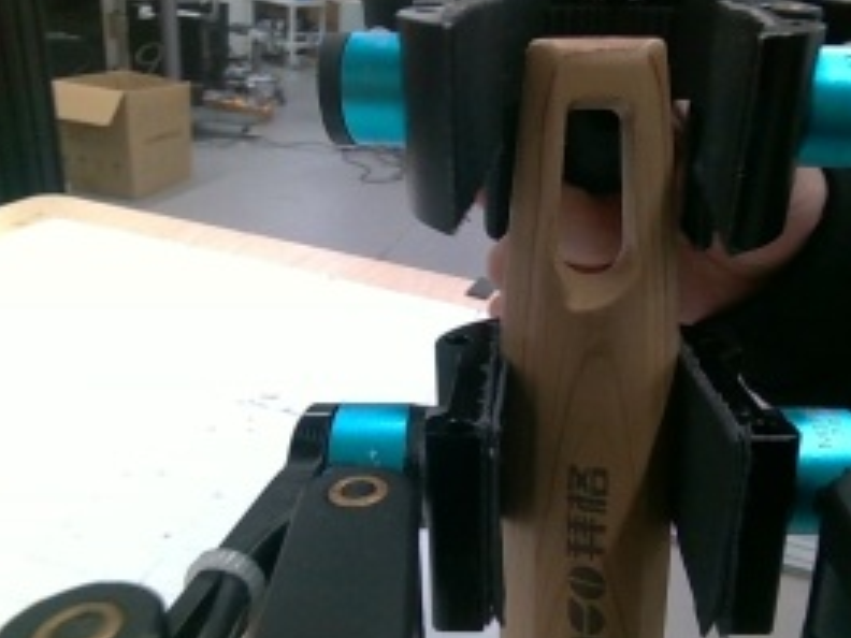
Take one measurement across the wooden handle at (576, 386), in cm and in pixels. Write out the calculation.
Physical size ≈ 1.9 cm
Opposite edges: (514, 386), (668, 386)
Size in the image = 668 − 514 = 154 px
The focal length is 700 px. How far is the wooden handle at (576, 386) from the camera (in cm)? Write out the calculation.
Distance from the camera = focal length × physical size / size in the image = 700 × 1.9 / 154 = 8.6 cm
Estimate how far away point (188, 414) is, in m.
0.384
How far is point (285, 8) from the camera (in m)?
4.805
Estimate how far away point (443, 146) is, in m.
0.085
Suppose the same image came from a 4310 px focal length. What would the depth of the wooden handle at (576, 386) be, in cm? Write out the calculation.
Distance from the camera = focal length × physical size / size in the image = 4310 × 1.9 / 154 = 53.2 cm
